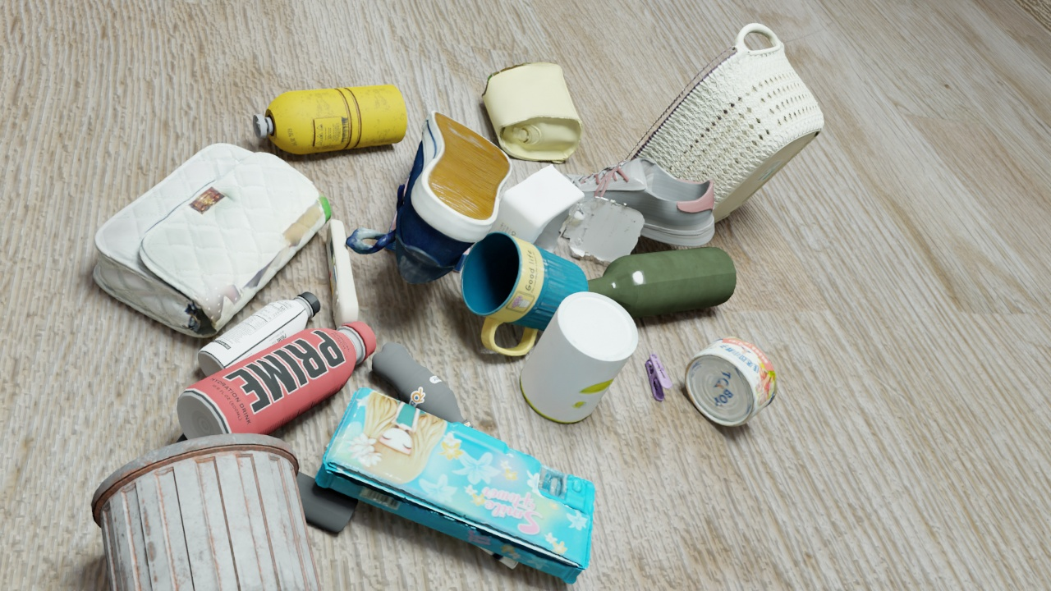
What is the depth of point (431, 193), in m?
0.718
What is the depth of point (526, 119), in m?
0.955
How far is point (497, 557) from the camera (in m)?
0.618
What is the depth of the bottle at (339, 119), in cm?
85.5
